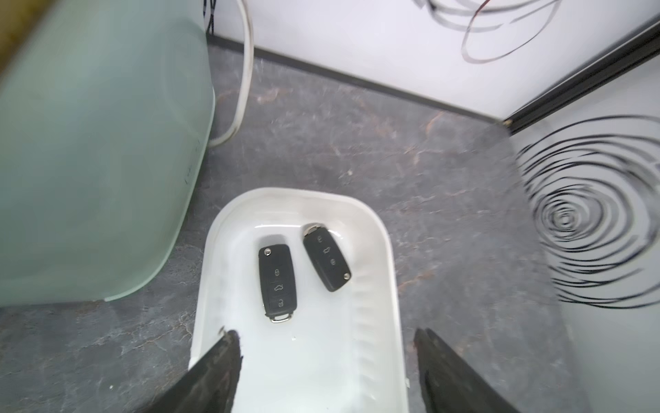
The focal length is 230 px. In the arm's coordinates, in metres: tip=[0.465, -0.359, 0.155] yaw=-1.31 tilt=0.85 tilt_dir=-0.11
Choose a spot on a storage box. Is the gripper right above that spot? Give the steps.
Storage box: at (374, 271)
Going straight down, the gripper lands at: (271, 309)
Gap right in the picture ≈ 0.101 m
Gap up in the picture ≈ 0.033 m
Picture right, in the arm's axes = (cos(yaw), sin(yaw)) = (cos(-1.31), sin(-1.31)) = (0.258, -0.966)
Picture up, in the arm's axes = (-sin(yaw), cos(yaw)) = (0.966, 0.258)
Move = gap right × picture right + gap up × picture up = 0.101 × (0.258, -0.966) + 0.033 × (0.966, 0.258) = (0.058, -0.089) m
New position = tip + move = (0.465, -0.359) + (0.058, -0.089) = (0.523, -0.448) m
Distance to move = √(0.058² + (-0.089)²) = 0.106 m
Lined up (within 0.02 m)? 0.106 ≥ 0.02, so no
